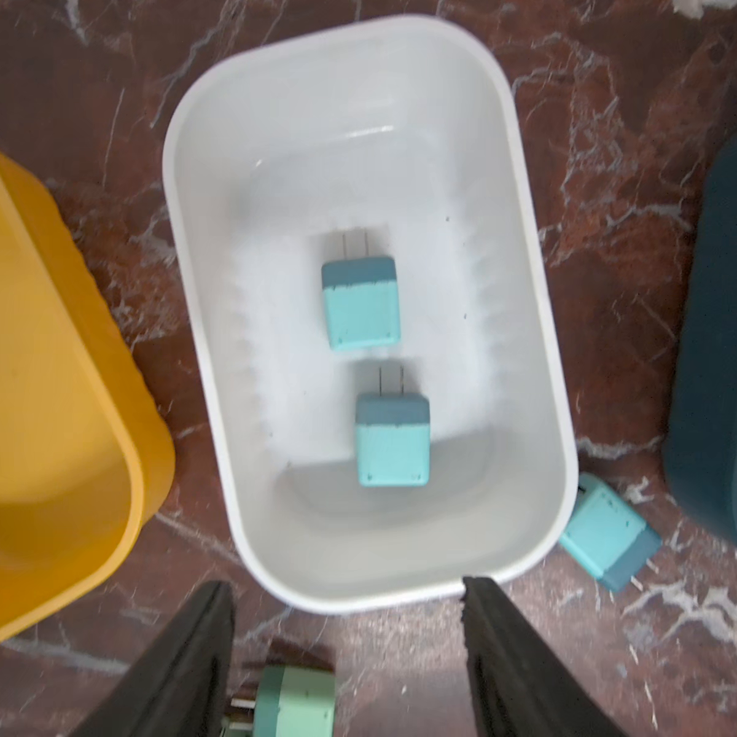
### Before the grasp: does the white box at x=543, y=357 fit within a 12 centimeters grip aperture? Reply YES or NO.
NO

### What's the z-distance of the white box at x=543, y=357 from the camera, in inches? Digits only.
7.5

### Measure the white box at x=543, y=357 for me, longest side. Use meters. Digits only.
0.248

